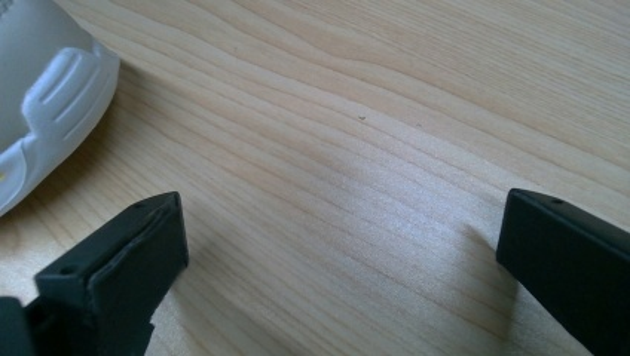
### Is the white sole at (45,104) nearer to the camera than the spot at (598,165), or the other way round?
It's the white sole at (45,104).

